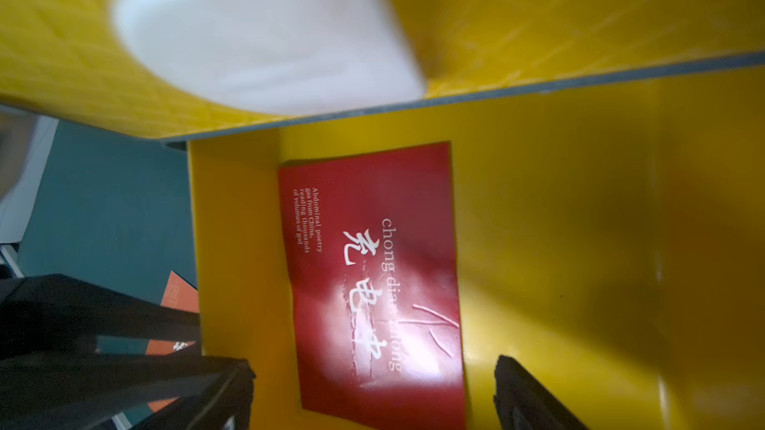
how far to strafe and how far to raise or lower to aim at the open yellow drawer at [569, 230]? 8cm right and 3cm up.
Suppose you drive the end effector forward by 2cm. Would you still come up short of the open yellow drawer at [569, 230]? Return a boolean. True
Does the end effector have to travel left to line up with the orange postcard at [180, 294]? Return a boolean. True
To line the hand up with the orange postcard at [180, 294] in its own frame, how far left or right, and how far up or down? 21cm left and 13cm down.
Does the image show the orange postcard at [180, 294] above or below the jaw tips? Above.
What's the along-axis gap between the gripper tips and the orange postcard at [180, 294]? 19cm.
